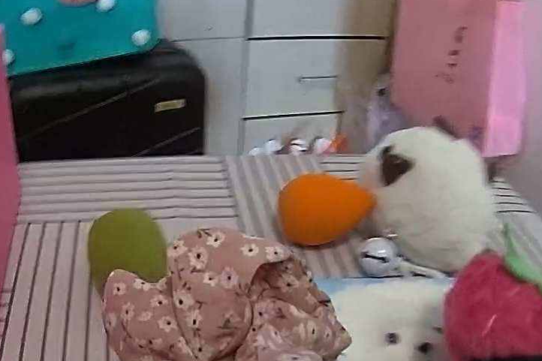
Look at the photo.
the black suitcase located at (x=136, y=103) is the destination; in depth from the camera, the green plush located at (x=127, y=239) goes farther
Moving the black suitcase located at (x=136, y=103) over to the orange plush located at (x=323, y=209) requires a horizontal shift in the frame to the right.
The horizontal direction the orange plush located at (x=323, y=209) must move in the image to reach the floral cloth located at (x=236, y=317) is left.
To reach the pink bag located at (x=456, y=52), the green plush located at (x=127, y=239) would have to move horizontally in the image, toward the right.
